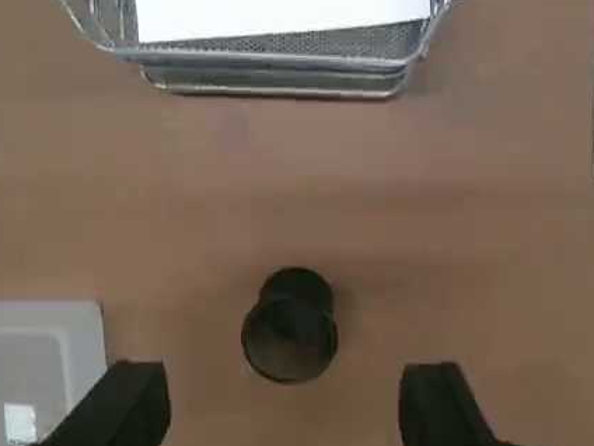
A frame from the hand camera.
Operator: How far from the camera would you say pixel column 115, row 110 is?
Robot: Approximately 0.568 m.
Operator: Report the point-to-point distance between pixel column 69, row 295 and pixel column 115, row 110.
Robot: Approximately 0.213 m.
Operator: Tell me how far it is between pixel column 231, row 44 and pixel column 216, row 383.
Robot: Approximately 0.387 m.
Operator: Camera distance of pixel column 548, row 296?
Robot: Approximately 0.582 m.
